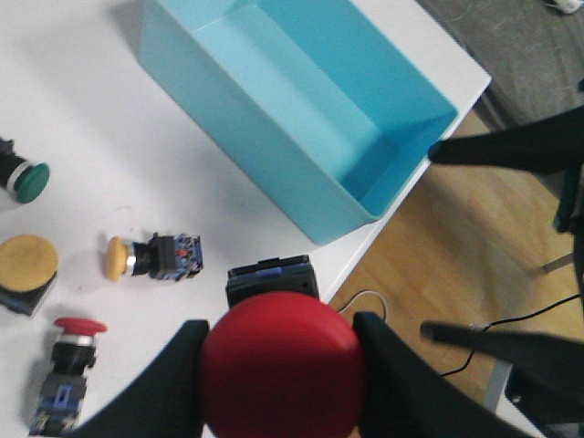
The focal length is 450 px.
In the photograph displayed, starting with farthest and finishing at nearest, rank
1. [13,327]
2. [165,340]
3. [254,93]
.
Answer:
[254,93] > [165,340] > [13,327]

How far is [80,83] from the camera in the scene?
0.465m

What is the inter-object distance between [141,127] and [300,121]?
19.8cm

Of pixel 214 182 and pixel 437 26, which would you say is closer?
pixel 214 182

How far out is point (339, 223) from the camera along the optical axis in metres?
0.445

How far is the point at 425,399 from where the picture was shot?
3.07 inches

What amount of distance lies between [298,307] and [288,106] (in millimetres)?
499

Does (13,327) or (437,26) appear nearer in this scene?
(13,327)

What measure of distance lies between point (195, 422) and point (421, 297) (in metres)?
1.522

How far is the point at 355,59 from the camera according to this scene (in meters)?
0.599

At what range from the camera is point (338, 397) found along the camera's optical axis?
0.315ft

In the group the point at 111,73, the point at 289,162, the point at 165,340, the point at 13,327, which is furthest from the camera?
the point at 111,73

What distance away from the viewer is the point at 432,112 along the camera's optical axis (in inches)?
22.62

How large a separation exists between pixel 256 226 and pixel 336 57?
0.272 meters

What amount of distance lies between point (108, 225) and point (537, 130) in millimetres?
359

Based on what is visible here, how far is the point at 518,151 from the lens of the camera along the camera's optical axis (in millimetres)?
213

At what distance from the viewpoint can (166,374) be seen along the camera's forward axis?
0.087 m

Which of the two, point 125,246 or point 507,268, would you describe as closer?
point 125,246

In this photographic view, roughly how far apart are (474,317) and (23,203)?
1.551m

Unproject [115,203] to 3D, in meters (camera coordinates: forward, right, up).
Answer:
(0.433, -0.170, -0.003)

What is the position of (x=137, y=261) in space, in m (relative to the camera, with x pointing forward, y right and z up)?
(0.389, -0.133, -0.052)

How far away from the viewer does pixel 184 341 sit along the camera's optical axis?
0.333 ft

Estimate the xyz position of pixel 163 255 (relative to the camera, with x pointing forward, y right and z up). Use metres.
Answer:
(0.401, -0.114, -0.048)
